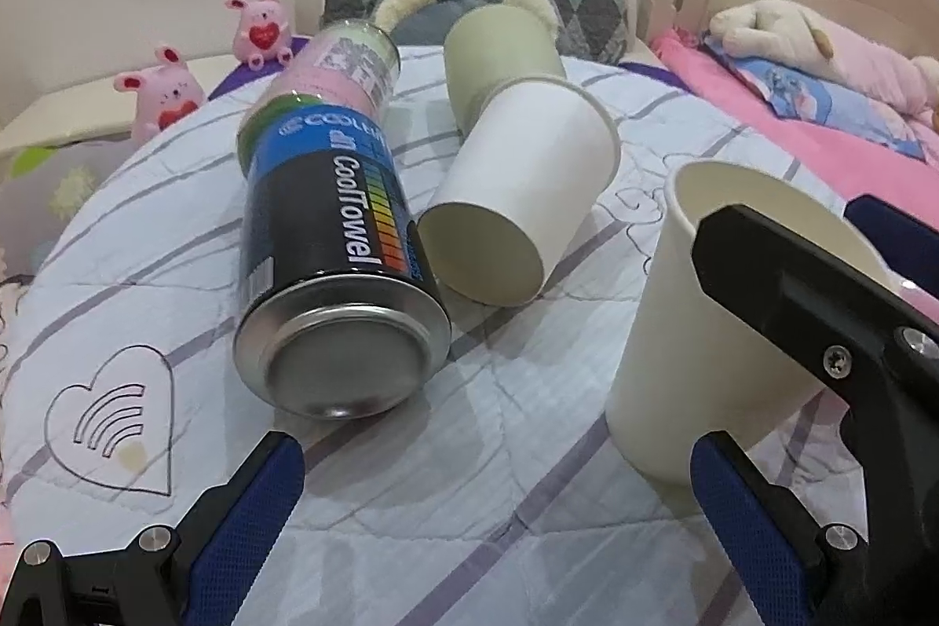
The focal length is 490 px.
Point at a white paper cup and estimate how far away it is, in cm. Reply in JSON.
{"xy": [542, 151], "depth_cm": 17.6}
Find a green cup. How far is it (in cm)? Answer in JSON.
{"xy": [498, 45], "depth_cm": 25.5}
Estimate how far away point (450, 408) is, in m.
0.157
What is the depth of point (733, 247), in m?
0.077
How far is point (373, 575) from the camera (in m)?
0.115
